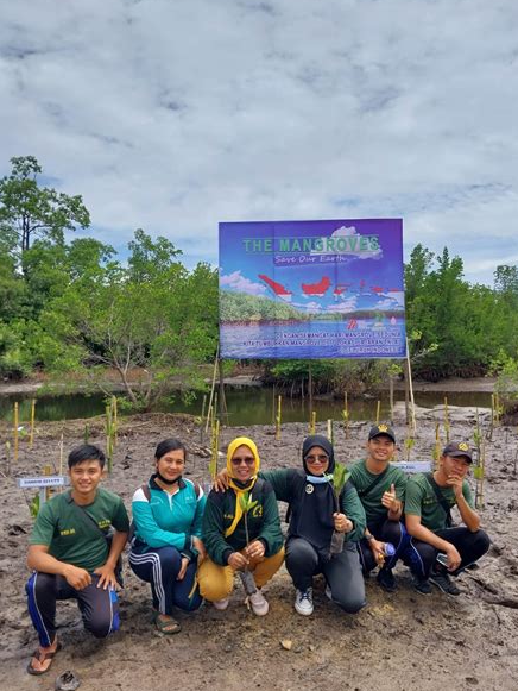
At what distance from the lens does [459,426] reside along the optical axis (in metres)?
11.8

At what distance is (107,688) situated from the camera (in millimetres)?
2740

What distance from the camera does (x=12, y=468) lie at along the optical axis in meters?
7.89

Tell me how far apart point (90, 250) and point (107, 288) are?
21.5 metres

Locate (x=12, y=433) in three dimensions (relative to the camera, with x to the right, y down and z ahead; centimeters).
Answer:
(-516, 184, 1066)

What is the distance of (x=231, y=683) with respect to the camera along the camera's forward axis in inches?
110

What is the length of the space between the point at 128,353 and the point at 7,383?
14.7 m

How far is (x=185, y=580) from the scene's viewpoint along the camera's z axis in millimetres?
3322

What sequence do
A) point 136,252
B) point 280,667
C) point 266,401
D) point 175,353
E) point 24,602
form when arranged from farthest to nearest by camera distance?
point 136,252
point 266,401
point 175,353
point 24,602
point 280,667

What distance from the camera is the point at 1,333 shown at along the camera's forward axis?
73.4 ft

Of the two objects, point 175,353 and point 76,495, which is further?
point 175,353

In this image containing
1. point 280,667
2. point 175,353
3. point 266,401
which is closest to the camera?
point 280,667

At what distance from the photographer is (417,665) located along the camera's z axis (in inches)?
116

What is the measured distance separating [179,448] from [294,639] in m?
1.38

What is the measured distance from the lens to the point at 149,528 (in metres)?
3.29

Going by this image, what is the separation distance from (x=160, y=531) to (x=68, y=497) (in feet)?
2.05

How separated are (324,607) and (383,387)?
59.8ft

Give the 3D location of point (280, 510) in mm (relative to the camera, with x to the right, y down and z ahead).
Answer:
(246, 1839, 5671)

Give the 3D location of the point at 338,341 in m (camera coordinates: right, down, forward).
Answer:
(1.61, -0.07, 10.30)

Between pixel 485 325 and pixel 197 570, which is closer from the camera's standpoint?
pixel 197 570

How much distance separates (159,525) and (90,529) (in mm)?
442

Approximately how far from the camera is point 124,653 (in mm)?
3045

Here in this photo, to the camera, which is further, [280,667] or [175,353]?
[175,353]
